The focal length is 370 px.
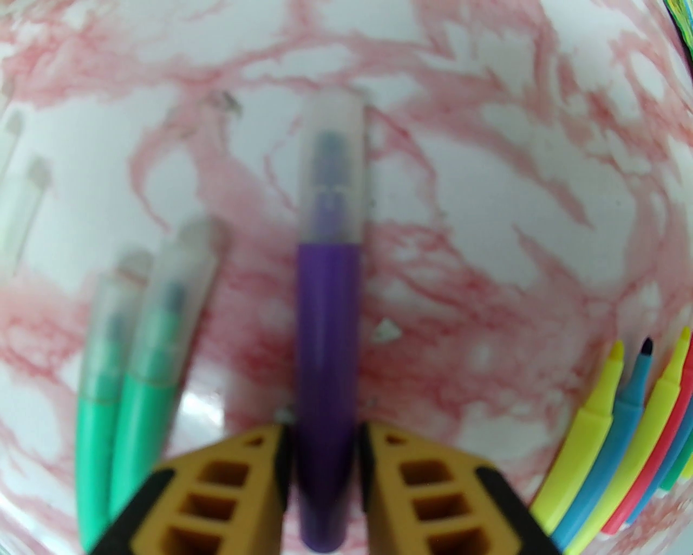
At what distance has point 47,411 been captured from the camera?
92mm

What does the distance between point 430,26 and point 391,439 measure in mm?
116

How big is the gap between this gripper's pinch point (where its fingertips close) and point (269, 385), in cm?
2.3

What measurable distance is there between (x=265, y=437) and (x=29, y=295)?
3.67 inches

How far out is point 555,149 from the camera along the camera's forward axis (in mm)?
91

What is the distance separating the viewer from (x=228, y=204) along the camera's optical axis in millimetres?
90

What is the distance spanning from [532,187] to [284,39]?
0.274 ft

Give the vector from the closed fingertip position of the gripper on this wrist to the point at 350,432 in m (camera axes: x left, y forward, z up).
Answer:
(-0.004, -0.006, 0.006)

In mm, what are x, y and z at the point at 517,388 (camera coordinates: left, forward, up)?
(-59, 94, -39)

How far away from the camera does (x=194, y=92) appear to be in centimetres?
8.9

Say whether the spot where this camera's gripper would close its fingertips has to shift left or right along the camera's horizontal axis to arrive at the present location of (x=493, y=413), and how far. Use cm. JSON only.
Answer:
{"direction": "right", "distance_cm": 4.9}

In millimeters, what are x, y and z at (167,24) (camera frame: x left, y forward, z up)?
(50, 87, 76)

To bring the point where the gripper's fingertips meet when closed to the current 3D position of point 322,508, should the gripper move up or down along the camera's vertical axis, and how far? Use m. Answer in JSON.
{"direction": "down", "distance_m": 0.019}

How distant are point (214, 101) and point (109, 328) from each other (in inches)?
2.68

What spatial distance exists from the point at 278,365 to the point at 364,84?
78 mm

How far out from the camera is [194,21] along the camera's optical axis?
8.8 centimetres

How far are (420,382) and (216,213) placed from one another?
71 millimetres

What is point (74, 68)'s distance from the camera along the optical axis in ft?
0.286

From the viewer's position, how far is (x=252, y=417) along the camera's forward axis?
93 millimetres

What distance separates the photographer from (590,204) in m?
0.092

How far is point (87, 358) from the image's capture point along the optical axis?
0.082m

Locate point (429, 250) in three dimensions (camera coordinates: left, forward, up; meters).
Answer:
(-0.027, 0.092, 0.003)
